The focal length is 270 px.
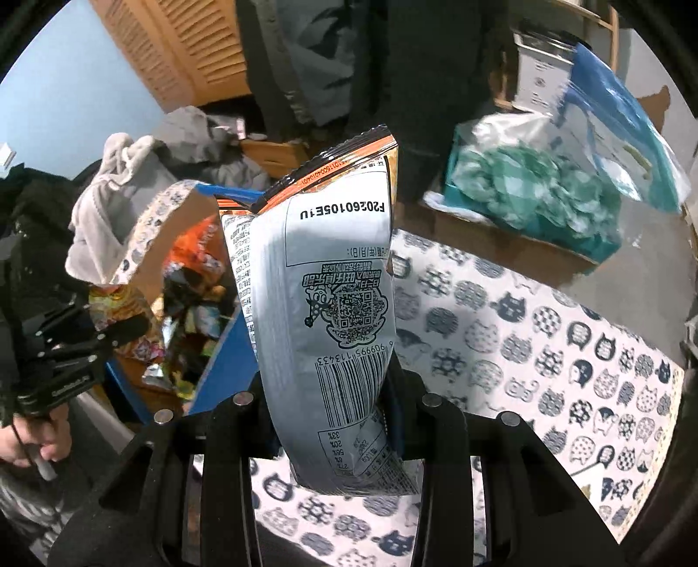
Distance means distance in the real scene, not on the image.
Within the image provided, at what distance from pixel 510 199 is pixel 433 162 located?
134mm

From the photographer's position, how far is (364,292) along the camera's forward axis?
0.08m

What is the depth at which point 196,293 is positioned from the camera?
282 millimetres

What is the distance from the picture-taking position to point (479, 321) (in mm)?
283

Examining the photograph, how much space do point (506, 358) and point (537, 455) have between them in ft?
0.85

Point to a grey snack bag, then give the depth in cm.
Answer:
(323, 282), 8.0 cm

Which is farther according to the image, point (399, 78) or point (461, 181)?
point (461, 181)

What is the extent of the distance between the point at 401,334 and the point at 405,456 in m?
0.24

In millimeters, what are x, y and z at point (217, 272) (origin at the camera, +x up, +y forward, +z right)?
(13, 336, -162)

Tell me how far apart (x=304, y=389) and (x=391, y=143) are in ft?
0.29

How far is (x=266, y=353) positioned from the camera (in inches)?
3.10

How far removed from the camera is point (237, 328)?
0.24 metres

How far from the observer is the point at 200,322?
0.973ft

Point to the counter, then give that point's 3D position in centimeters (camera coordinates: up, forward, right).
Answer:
[545,349], at (-8.0, 24.3, 24.8)

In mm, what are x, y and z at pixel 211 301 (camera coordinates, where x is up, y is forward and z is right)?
(-23, 304, -154)

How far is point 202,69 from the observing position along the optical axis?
1.876ft

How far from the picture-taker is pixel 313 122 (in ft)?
1.78

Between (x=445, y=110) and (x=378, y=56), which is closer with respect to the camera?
(x=445, y=110)

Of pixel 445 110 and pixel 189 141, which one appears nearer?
pixel 445 110
